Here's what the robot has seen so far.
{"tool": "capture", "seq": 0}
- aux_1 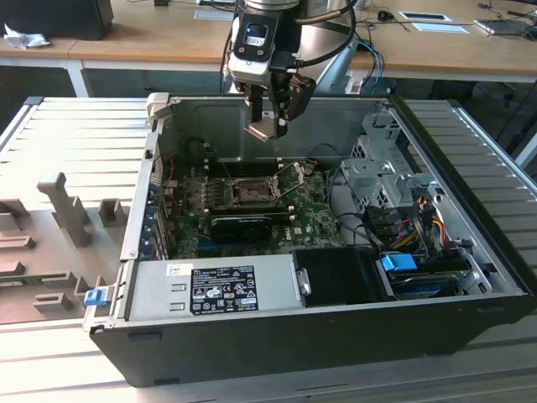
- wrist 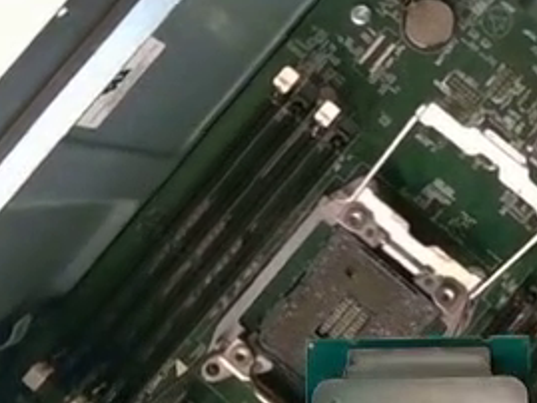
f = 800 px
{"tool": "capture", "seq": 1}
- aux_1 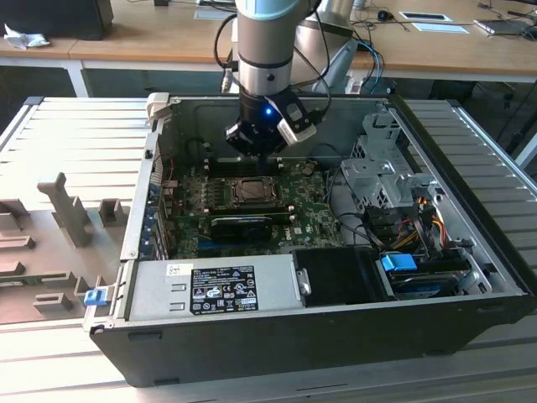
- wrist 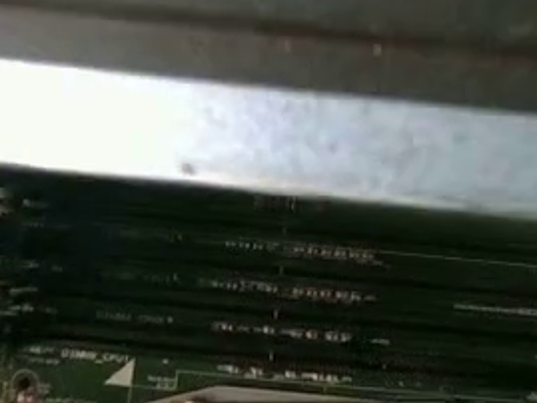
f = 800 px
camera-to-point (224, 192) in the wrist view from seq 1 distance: 19.8 centimetres
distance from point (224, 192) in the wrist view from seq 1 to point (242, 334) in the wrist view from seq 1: 3.5 centimetres
